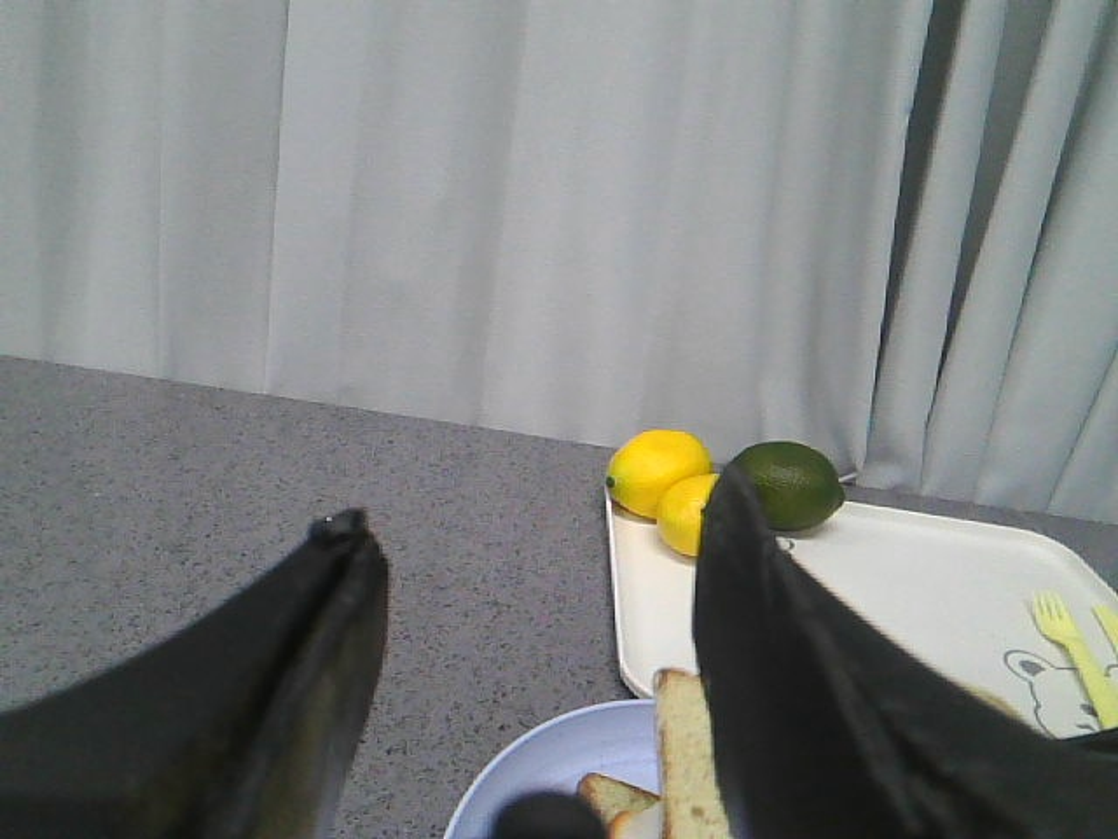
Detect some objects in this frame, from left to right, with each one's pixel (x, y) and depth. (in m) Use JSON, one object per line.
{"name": "light blue plate", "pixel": [617, 738], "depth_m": 0.407}
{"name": "yellow lemon", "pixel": [645, 467], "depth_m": 0.631}
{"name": "yellow lemon", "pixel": [680, 509], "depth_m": 0.591}
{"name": "yellow lemon", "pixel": [797, 486], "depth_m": 0.638}
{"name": "gray curtain", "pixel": [876, 236], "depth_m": 0.672}
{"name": "white tray", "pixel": [954, 593], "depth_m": 0.627}
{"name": "yellow fork", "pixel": [1054, 619], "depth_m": 0.601}

